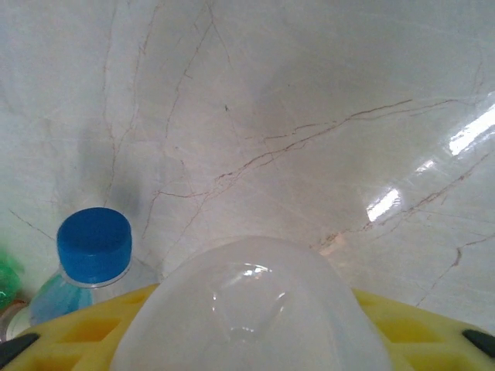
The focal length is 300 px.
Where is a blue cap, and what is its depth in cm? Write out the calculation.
Location: (93, 237)
Edges: (93, 208), (93, 283)
Span in pixels = 283 - 208 = 75 px
Real span: about 3.3 cm
Distance from the camera = focal length * real span / span in pixels = 300 * 3.3 / 75 = 13.2 cm
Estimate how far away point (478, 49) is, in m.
0.083
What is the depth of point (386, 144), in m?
0.102
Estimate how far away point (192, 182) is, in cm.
13.8
